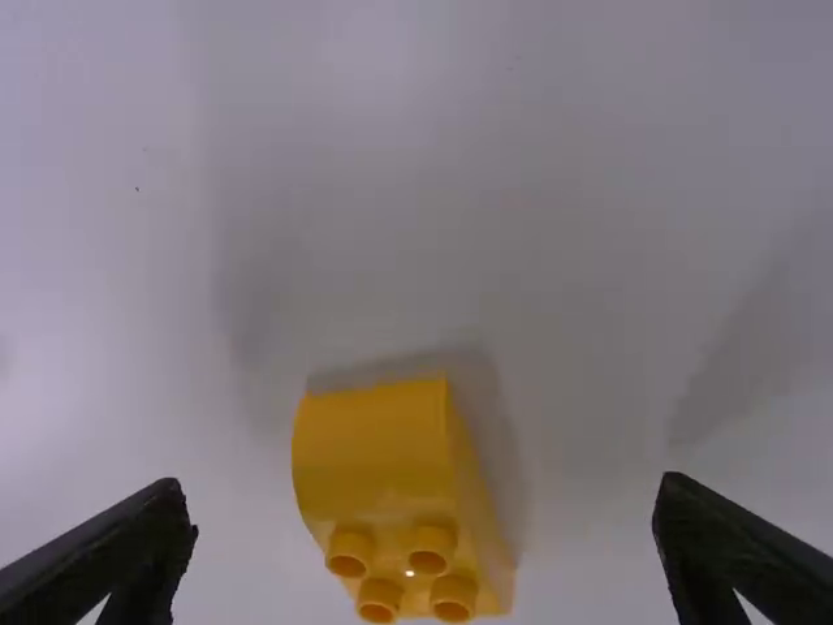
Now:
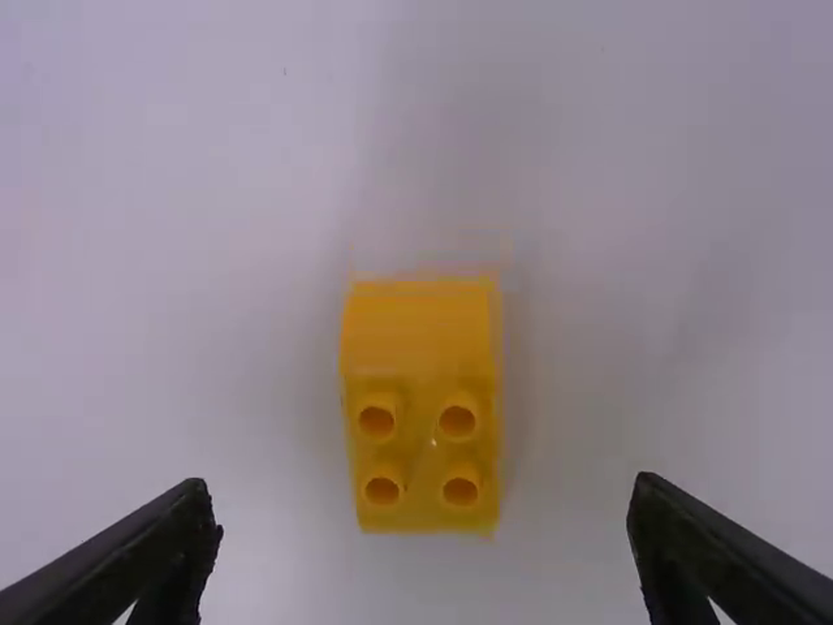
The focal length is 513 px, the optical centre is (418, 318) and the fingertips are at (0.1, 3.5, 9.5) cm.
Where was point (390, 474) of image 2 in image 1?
[379, 601]
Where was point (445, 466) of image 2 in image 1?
[430, 591]
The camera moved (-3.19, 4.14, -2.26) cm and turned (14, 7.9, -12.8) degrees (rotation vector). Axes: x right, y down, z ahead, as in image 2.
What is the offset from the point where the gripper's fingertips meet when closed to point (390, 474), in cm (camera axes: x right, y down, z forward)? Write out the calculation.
Same point in image 1: (379, 601)
Lens distortion: small
Corrected for the turn = (379, 601) rotated by (-14, -7.9, 12.8) degrees = (199, 777)
Disparity in y = 777 - 474 = 303 px
Pixels from centre = 777 - 318 = 459 px
Depth = (focal length × move down - pixels from centre × move ahead) / disparity = (513 × 4.14 - 459 × (-2.26)) / 303 = (2123.82 - (-1037.34)) / 303 = 3161.16 / 303 = 10.4 cm
Right of the camera = (x - centre x) × depth / focal length = (390 - 418) × 10.4 / 513 = -0.6 cm
Down from the camera = (y - centre y) × depth / focal length = (474 - 318) × 10.4 / 513 = 3.2 cm
From the fingertips = (right, down, depth) - fingertips = (-0.6, 3.2, 10.4) - (0.1, 3.5, 9.5) = (-0.7, -0.3, 0.9) cm
Would the fingertips close on that exact spot? maybe
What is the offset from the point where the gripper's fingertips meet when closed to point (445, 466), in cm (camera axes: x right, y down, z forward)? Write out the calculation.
Same point in image 1: (430, 591)
Lens distortion: small
Corrected for the turn = (430, 591) rotated by (-14, -7.9, 12.8) degrees = (265, 772)
Disparity in y = 772 - 466 = 306 px
Pixels from centre = 772 - 318 = 454 px
Depth = (focal length × move down - pixels from centre × move ahead) / disparity = (513 × 4.14 - 454 × (-2.26)) / 306 = (2123.82 - (-1026.04)) / 306 = 3149.86 / 306 = 10.3 cm
Right of the camera = (x - centre x) × depth / focal length = (445 - 418) × 10.3 / 513 = 0.5 cm
Down from the camera = (y - centre y) × depth / focal length = (466 - 318) × 10.3 / 513 = 3.0 cm
From the fingertips = (right, down, depth) - fingertips = (0.5, 3.0, 10.3) - (0.1, 3.5, 9.5) = (0.4, -0.5, 0.8) cm
Would the fingertips close on that exact spot? maybe
